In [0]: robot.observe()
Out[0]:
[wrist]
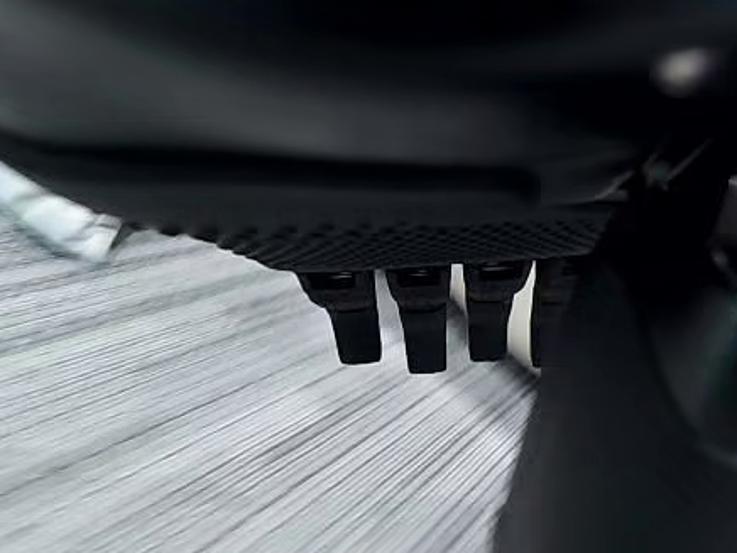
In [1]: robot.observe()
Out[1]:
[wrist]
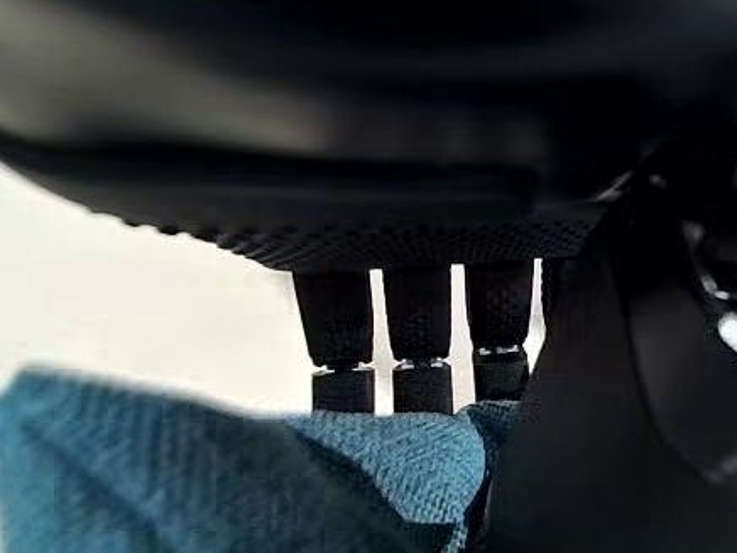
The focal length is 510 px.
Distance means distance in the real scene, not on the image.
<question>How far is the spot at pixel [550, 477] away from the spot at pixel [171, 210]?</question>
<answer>About 6.3 cm.</answer>
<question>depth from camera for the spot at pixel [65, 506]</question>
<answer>About 7.1 cm.</answer>
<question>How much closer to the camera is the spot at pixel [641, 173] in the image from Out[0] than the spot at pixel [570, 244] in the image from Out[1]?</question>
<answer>2.3 cm.</answer>
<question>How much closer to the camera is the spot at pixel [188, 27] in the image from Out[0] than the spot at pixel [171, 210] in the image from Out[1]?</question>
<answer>2.5 cm.</answer>
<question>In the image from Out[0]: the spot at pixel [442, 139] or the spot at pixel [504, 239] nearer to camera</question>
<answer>The spot at pixel [442, 139].</answer>
